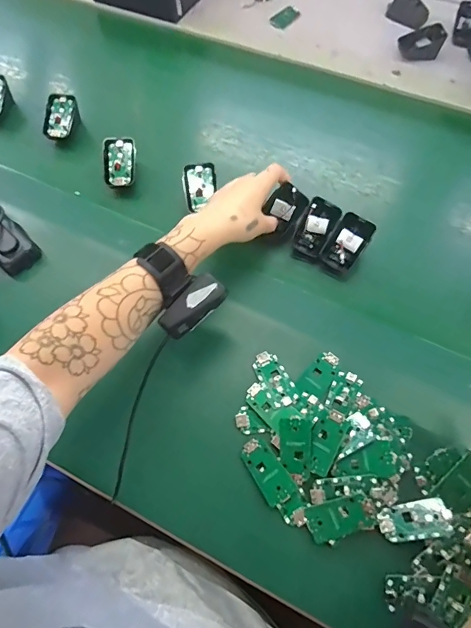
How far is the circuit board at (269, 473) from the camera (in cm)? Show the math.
Endpoints: (246, 442), (286, 502)
Real span ≈ 7.2 cm
Span in the image = √((286 − 246)² + (502 − 442)²) = 72 px
Focal length ≈ 390 px
Distance from the camera = focal length × real span ÷ span in the image = 390 × 7.2 ÷ 72 = 39.0 cm
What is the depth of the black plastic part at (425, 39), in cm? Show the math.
Endpoints: (397, 40), (445, 40)
Real span ≈ 7.9 cm
Span in the image = 445 − 397 = 48 px
Distance from the camera = focal length × real span ÷ span in the image = 390 × 7.9 ÷ 48 = 64.2 cm
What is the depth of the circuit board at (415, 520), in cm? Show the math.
Endpoints: (379, 530), (452, 513)
Real span ≈ 7.0 cm
Span in the image = √((452 − 379)² + (530 − 513)²) = 75 px
Distance from the camera = focal length × real span ÷ span in the image = 390 × 7.0 ÷ 75 = 36.4 cm
